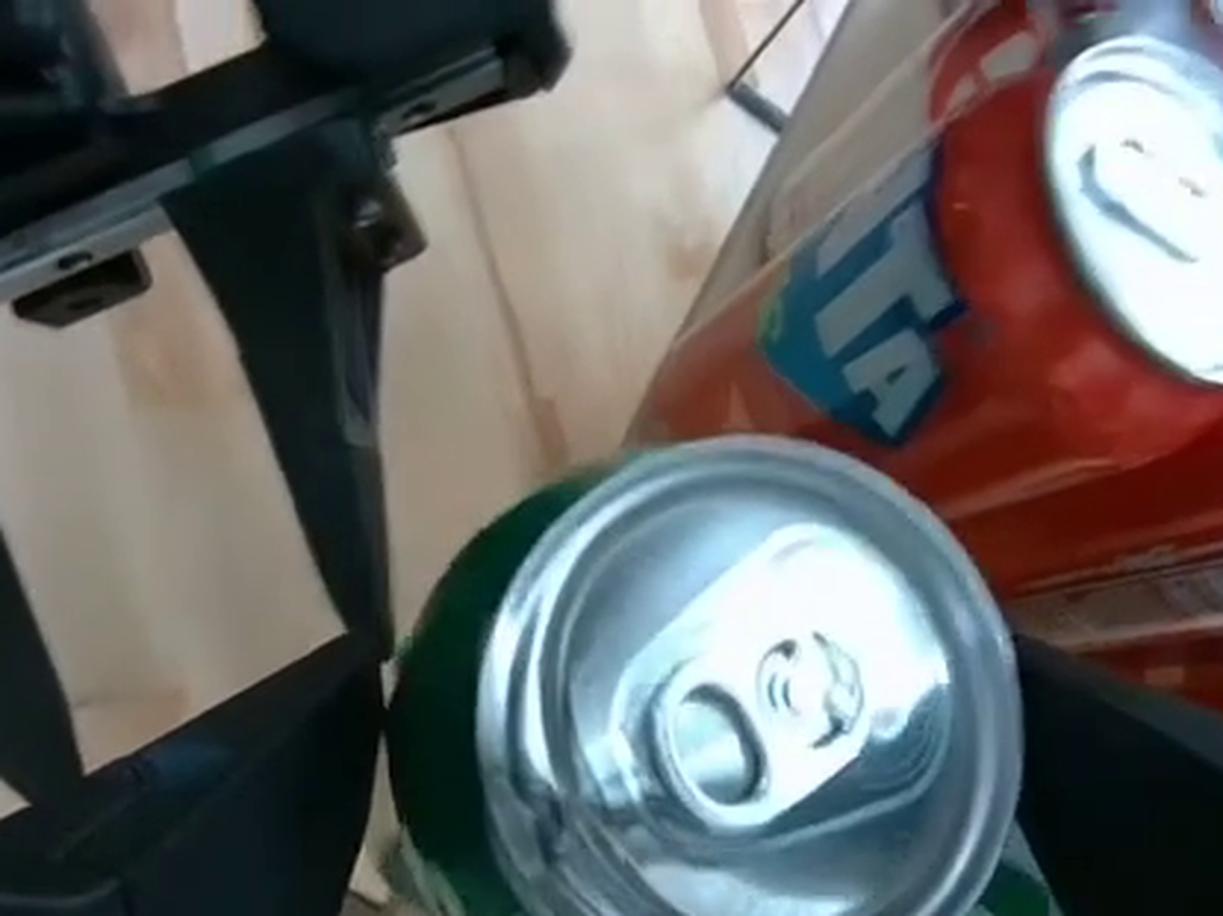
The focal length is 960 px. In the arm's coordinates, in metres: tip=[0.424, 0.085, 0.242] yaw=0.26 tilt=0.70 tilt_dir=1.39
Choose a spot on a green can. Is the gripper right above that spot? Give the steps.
Green can: pixel (696, 755)
Going straight down, the gripper lands at: (713, 685)
Error right in the picture: about -0.011 m
Error up in the picture: about -0.009 m
Picture right, in the arm's axes = (cos(yaw), sin(yaw)) = (cos(0.26), sin(0.26)) = (0.966, 0.257)
Picture up, in the arm's axes = (-sin(yaw), cos(yaw)) = (-0.257, 0.966)
Move = error right * picture right + error up * picture up = -0.011 * (0.966, 0.257) + (-0.009) * (-0.257, 0.966) = (-0.008, -0.012) m
New position = tip + move = (0.424, 0.085) + (-0.008, -0.012) = (0.416, 0.073) m
Distance to move = sqrt((-0.008)^2 + (-0.012)^2) = 0.014 m
Lined up (within 0.02 m)? 0.014 < 0.02, so yes
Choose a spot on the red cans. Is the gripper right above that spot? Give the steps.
Red cans: pixel (1127, 354)
Going straight down, the gripper lands at: (713, 685)
Error right in the picture: about 0.059 m
Error up in the picture: about 0.045 m
Picture right, in the arm's axes = (cos(yaw), sin(yaw)) = (cos(0.26), sin(0.26)) = (0.966, 0.257)
Picture up, in the arm's axes = (-sin(yaw), cos(yaw)) = (-0.257, 0.966)
Move = error right * picture right + error up * picture up = 0.059 * (0.966, 0.257) + 0.045 * (-0.257, 0.966) = (0.045, 0.059) m
New position = tip + move = (0.424, 0.085) + (0.045, 0.059) = (0.469, 0.144) m
Distance to move = sqrt(0.045^2 + 0.059^2) = 0.074 m
Lined up (within 0.02 m)? 0.074 >= 0.02, so no
